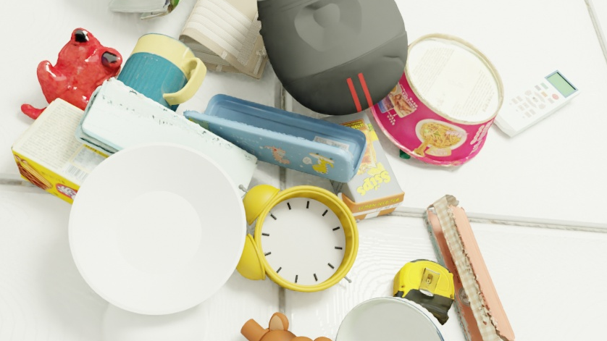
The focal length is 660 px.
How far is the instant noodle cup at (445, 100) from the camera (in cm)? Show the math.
Edges: (475, 47), (408, 157)
Actual size: about 16.7 cm
Size in pixels = sqrt((475 - 408)^2 + (157 - 47)^2) = 129 px
Depth = focal length * actual size / size in pixels = 660 * 16.7 / 129 = 85.4 cm
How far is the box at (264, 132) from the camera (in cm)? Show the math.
Edges: (185, 112), (361, 160)
Actual size: about 21.4 cm
Size in pixels = sqrt((361 - 185)^2 + (160 - 112)^2) = 182 px
Depth = focal length * actual size / size in pixels = 660 * 21.4 / 182 = 77.6 cm
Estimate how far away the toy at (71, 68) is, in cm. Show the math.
Edges: (101, 44), (30, 118)
Actual size: about 12.7 cm
Size in pixels = sqrt((101 - 30)^2 + (118 - 44)^2) = 103 px
Depth = focal length * actual size / size in pixels = 660 * 12.7 / 103 = 81.4 cm
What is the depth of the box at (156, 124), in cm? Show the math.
Edges: (88, 104), (249, 186)
Actual size: about 20.0 cm
Size in pixels = sqrt((249 - 88)^2 + (186 - 104)^2) = 181 px
Depth = focal length * actual size / size in pixels = 660 * 20.0 / 181 = 72.9 cm
